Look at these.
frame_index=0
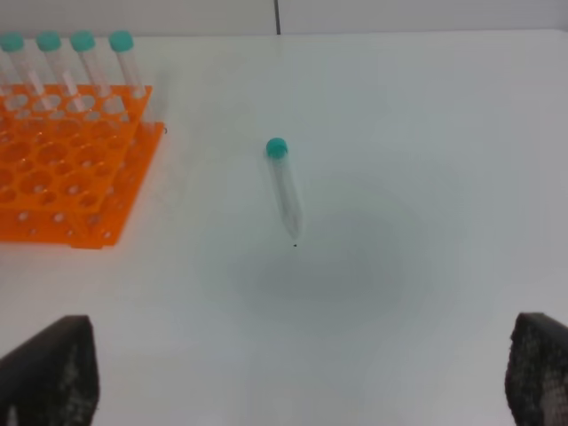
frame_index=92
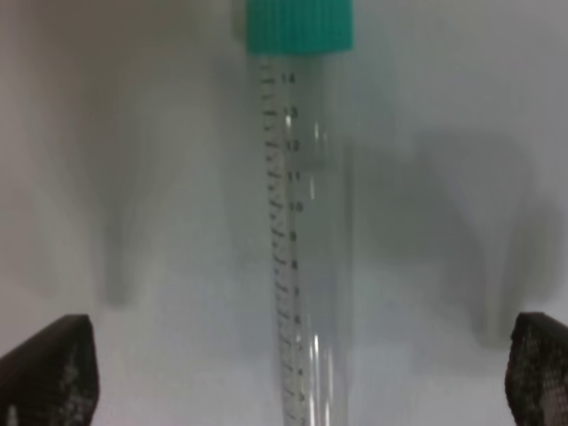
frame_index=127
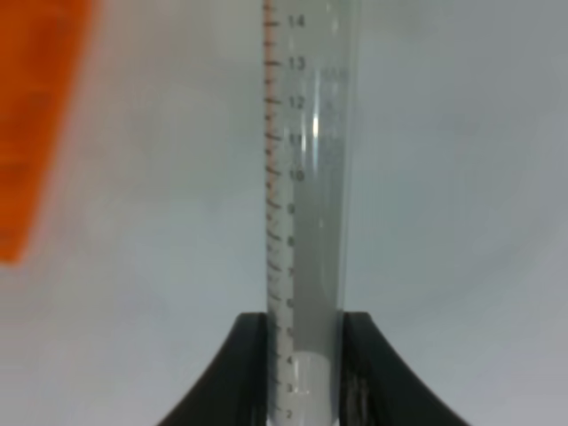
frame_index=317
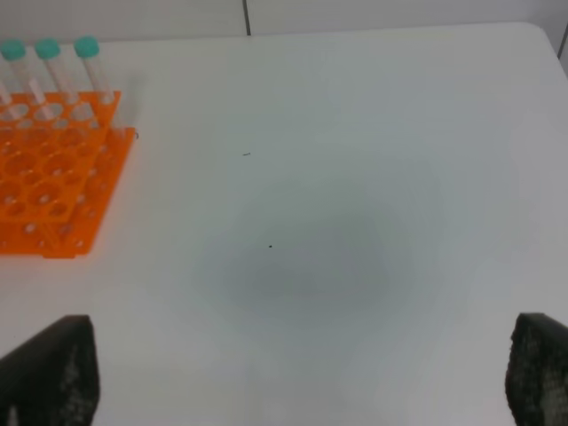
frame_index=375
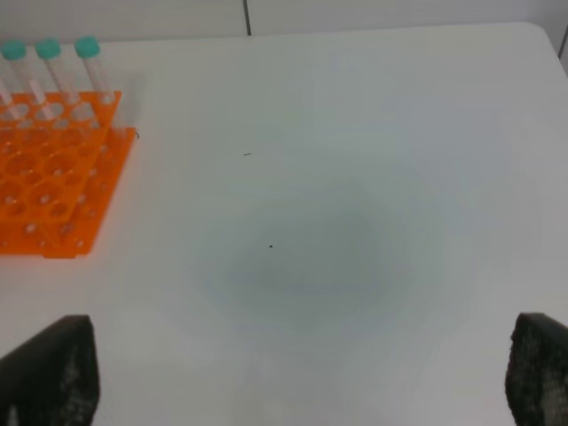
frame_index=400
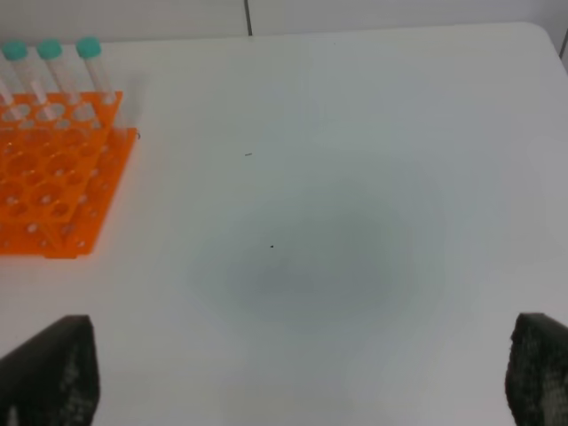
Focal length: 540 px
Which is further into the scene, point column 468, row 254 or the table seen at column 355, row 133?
the table seen at column 355, row 133

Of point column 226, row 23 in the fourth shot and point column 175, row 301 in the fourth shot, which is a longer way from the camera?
point column 226, row 23 in the fourth shot

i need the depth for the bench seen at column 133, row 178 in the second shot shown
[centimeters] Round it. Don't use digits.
thirteen centimetres

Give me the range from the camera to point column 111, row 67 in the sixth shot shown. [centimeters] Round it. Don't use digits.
fifty-five centimetres

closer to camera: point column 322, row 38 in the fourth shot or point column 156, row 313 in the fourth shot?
point column 156, row 313 in the fourth shot

